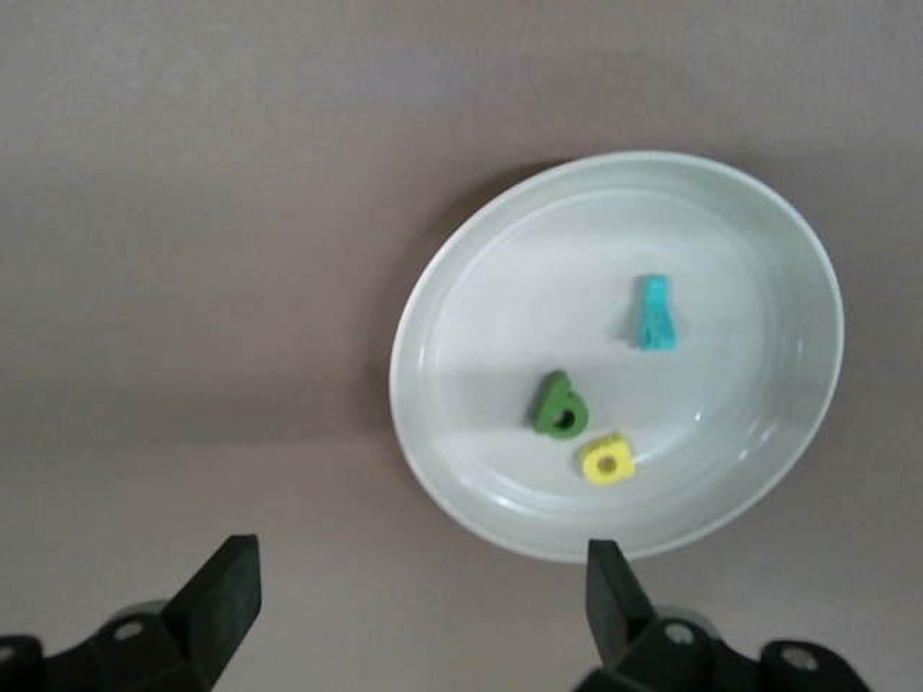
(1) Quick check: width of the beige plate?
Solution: Roughly 0.196 meters.
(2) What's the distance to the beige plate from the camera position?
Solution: Roughly 0.261 meters.
